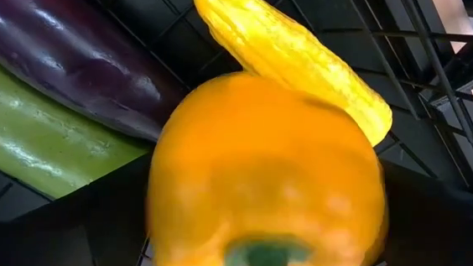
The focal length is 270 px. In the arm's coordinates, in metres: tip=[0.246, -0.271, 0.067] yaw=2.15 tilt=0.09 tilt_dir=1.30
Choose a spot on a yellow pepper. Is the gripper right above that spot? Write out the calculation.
Yellow pepper: pixel (263, 170)
Spot straight below the gripper: (262, 164)
Offset right in the picture: about -0.005 m
Offset up in the picture: about 0.021 m (measured parallel to the ground, though from here the point appears below the landing spot)
Picture right, in the arm's axes = (cos(yaw), sin(yaw)) = (cos(2.15), sin(2.15)) = (-0.547, 0.837)
Picture up, in the arm's axes = (-sin(yaw), cos(yaw)) = (-0.837, -0.547)
Move = offset right * picture right + offset up * picture up = -0.005 * (-0.547, 0.837) + 0.021 * (-0.837, -0.547) = (-0.015, -0.016) m
New position = tip + move = (0.246, -0.271) + (-0.015, -0.016) = (0.231, -0.287) m
Distance to move = sqrt((-0.015)^2 + (-0.016)^2) = 0.022 m
Lined up (within 0.02 m)? 0.022 >= 0.02, so no
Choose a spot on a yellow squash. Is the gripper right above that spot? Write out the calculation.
Yellow squash: pixel (296, 44)
Spot straight below the gripper: (262, 164)
Offset right in the picture: about 0.020 m
Offset up in the picture: about 0.041 m
Picture right, in the arm's axes = (cos(yaw), sin(yaw)) = (cos(2.15), sin(2.15)) = (-0.547, 0.837)
Picture up, in the arm's axes = (-sin(yaw), cos(yaw)) = (-0.837, -0.547)
Move = offset right * picture right + offset up * picture up = 0.020 * (-0.547, 0.837) + 0.041 * (-0.837, -0.547) = (-0.045, -0.006) m
New position = tip + move = (0.246, -0.271) + (-0.045, -0.006) = (0.201, -0.277) m
Distance to move = sqrt((-0.045)^2 + (-0.006)^2) = 0.045 m
Lined up (within 0.02 m)? 0.045 >= 0.02, so no
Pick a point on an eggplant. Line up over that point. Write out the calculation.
Eggplant: pixel (61, 53)
Spot straight below the gripper: (262, 164)
Offset right in the picture: about -0.081 m
Offset up in the picture: about 0.040 m
Picture right, in the arm's axes = (cos(yaw), sin(yaw)) = (cos(2.15), sin(2.15)) = (-0.547, 0.837)
Picture up, in the arm's axes = (-sin(yaw), cos(yaw)) = (-0.837, -0.547)
Move = offset right * picture right + offset up * picture up = -0.081 * (-0.547, 0.837) + 0.040 * (-0.837, -0.547) = (0.011, -0.090) m
New position = tip + move = (0.246, -0.271) + (0.011, -0.090) = (0.257, -0.361) m
Distance to move = sqrt(0.011^2 + (-0.090)^2) = 0.091 m
Already lined up (within 0.02 m)? 0.091 >= 0.02, so no
